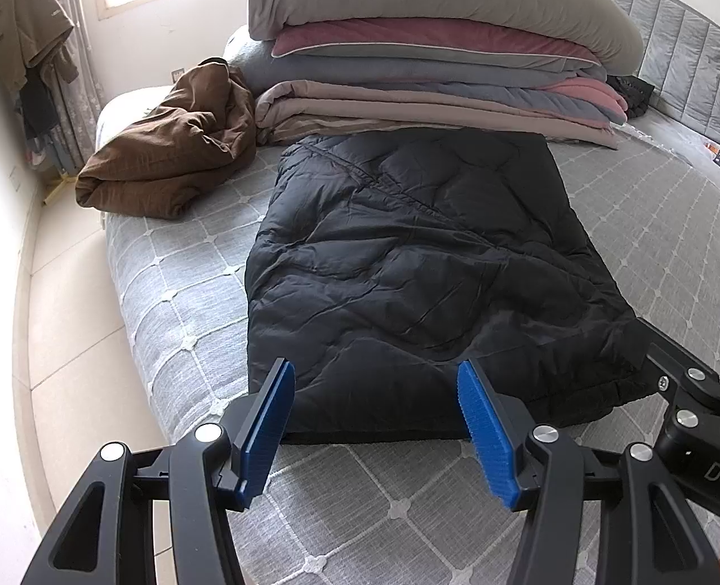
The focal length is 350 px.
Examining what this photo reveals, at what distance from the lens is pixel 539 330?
0.19 m

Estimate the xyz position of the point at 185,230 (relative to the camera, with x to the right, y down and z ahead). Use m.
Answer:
(-0.224, -0.077, 0.399)

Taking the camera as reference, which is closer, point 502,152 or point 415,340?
point 415,340

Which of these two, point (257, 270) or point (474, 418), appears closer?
point (474, 418)

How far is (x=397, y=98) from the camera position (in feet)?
1.82

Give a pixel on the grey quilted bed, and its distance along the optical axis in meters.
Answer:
(386,518), 0.202 meters

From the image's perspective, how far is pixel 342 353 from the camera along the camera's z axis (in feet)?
0.65

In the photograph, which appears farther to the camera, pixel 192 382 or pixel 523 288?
pixel 192 382

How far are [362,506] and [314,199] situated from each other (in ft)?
0.78

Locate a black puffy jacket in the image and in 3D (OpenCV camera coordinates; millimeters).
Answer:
(421, 276), at (38, -10, 214)

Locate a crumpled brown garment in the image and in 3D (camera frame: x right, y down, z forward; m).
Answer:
[173, 145], at (-0.252, -0.192, 0.385)

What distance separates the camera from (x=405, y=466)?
228 millimetres

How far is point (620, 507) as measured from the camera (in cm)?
5.2

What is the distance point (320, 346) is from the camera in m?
0.20

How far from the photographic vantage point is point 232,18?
1554 millimetres

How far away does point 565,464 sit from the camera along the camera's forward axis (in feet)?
0.21

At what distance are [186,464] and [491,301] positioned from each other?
189 mm

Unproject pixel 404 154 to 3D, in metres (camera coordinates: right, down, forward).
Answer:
(0.040, -0.125, 0.297)

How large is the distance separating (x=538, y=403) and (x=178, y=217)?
45.1 centimetres

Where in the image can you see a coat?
(30, 22)

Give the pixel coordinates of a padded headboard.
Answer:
[703, 55]

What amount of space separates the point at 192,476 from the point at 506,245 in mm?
231
